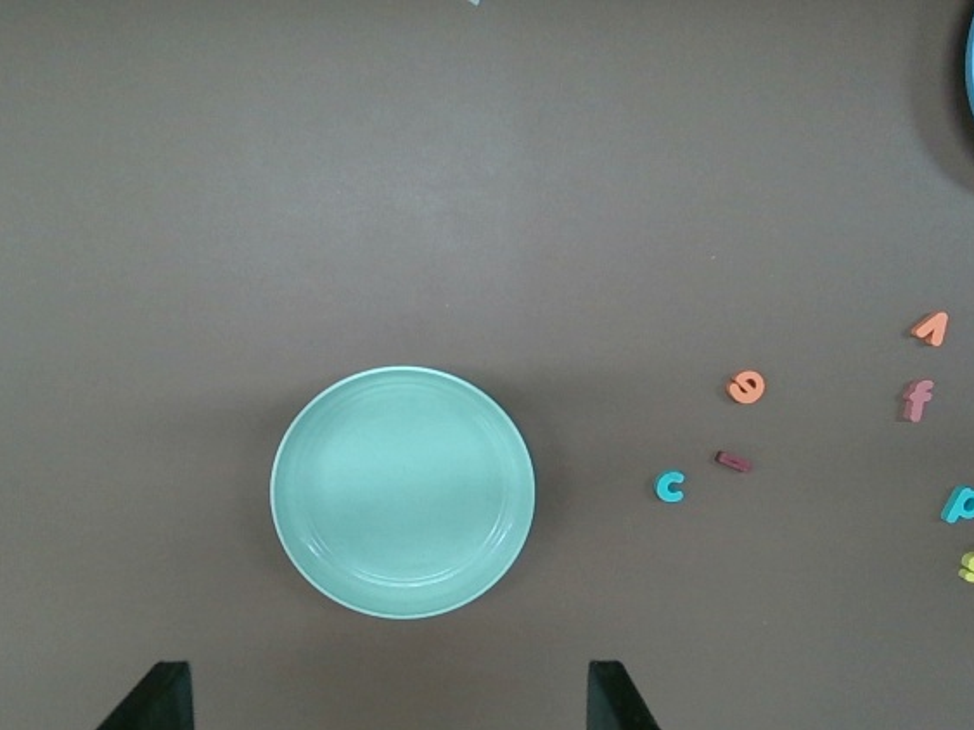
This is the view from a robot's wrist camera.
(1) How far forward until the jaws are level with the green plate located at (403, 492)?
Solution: 14 in
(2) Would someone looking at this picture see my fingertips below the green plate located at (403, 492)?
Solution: yes
